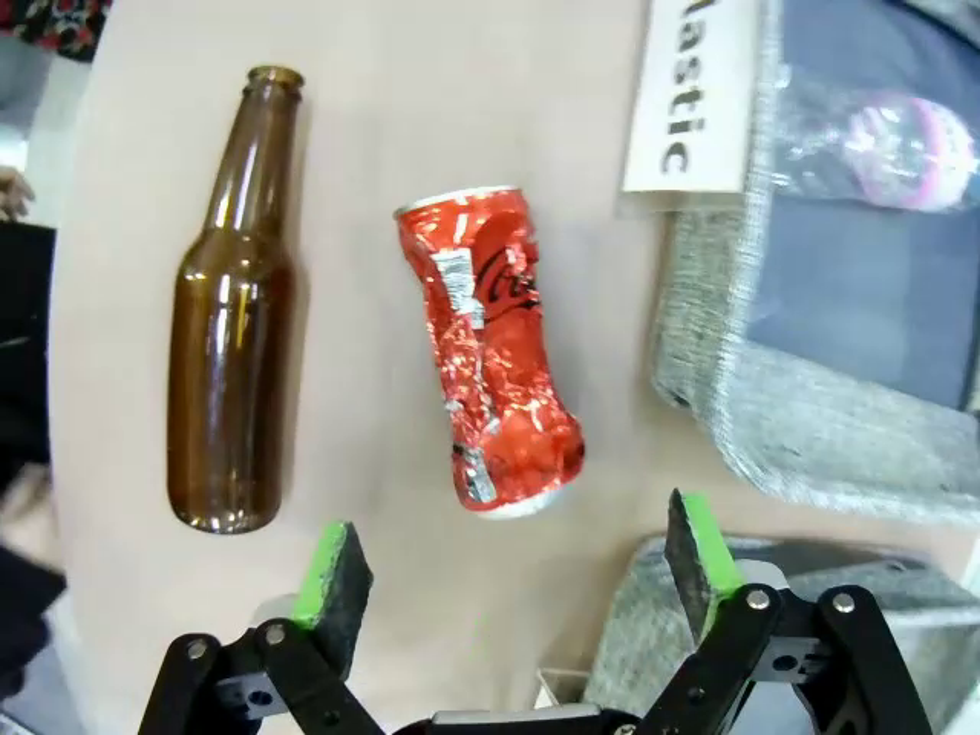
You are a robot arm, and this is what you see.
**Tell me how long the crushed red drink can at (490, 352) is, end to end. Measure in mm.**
~121 millimeters

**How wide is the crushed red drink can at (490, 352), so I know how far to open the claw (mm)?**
~44 millimeters

